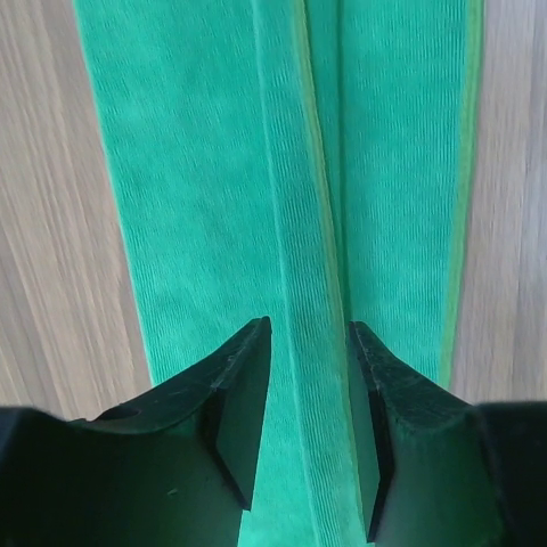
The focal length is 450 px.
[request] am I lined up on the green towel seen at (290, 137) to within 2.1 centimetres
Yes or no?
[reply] no
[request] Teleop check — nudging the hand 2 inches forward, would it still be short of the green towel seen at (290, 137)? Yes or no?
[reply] yes
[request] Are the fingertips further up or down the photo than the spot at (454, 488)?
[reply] up
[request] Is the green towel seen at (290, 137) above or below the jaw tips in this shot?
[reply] above
